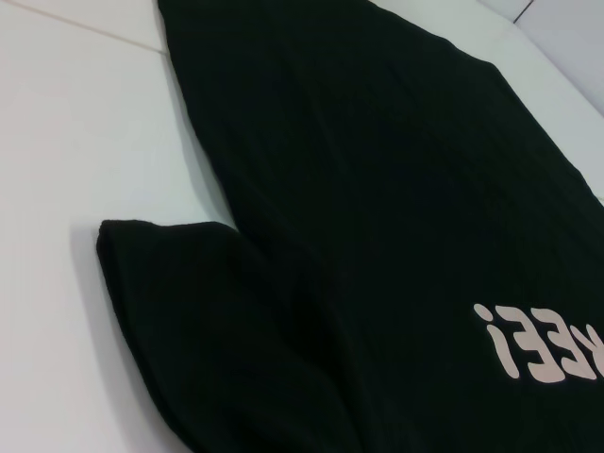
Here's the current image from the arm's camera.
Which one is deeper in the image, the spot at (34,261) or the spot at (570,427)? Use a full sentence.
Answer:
Between the spot at (570,427) and the spot at (34,261), the one lying at greater depth is the spot at (570,427).
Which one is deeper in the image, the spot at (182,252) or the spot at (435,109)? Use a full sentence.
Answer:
Between the spot at (435,109) and the spot at (182,252), the one lying at greater depth is the spot at (435,109).
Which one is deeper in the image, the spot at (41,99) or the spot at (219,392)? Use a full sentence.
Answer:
Between the spot at (219,392) and the spot at (41,99), the one lying at greater depth is the spot at (41,99).
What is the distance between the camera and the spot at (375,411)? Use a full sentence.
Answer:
The spot at (375,411) lies at roughly 24.8 centimeters from the camera.
